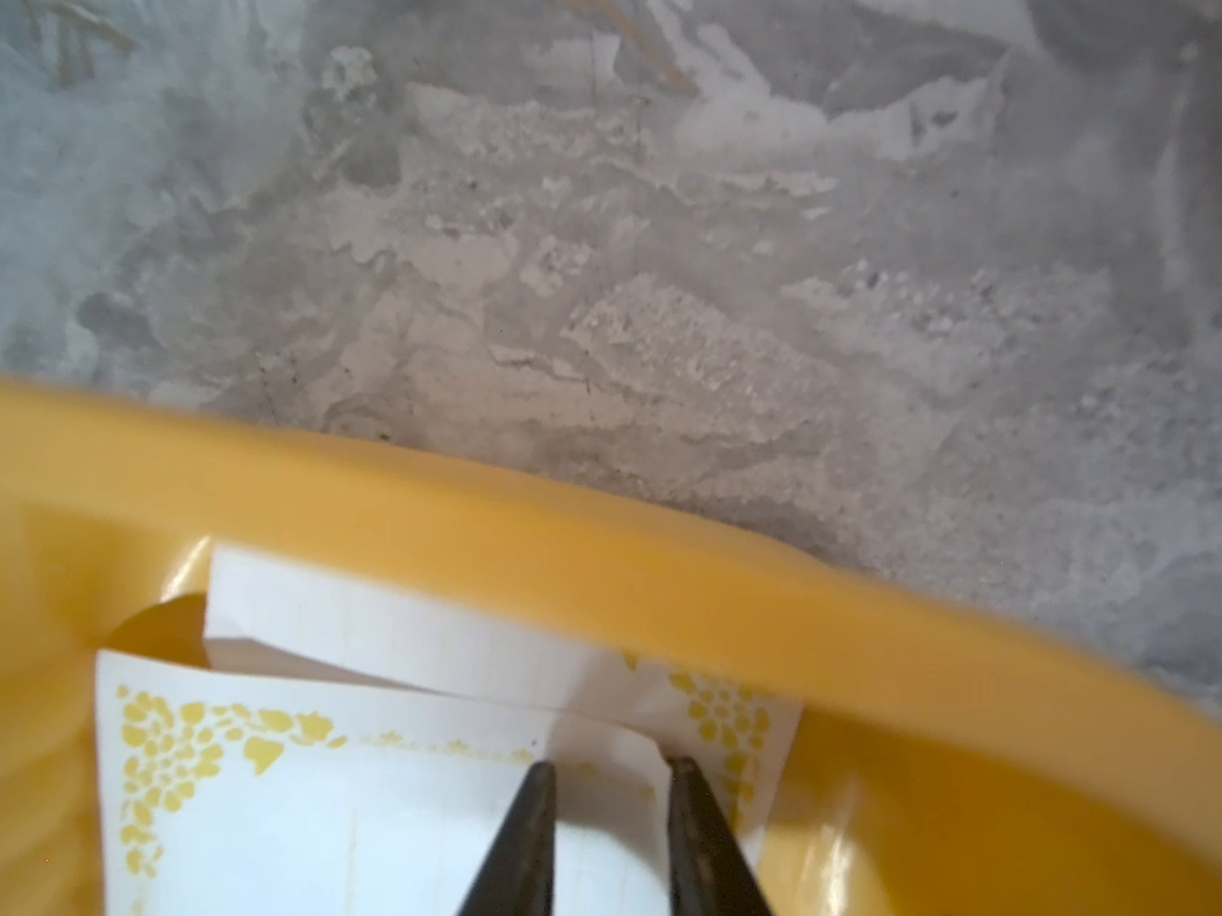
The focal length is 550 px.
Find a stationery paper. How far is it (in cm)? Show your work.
Location: (372, 632)
Edges: (211, 580), (777, 784)
Apparent size = √((777 - 211)² + (784 - 580)²) = 602 px
Actual size ≈ 9.7 cm
Depth = focal length · actual size / apparent size = 550 · 9.7 / 602 = 8.9 cm
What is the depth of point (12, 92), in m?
0.10
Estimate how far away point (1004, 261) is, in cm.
8.2
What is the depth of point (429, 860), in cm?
9.3
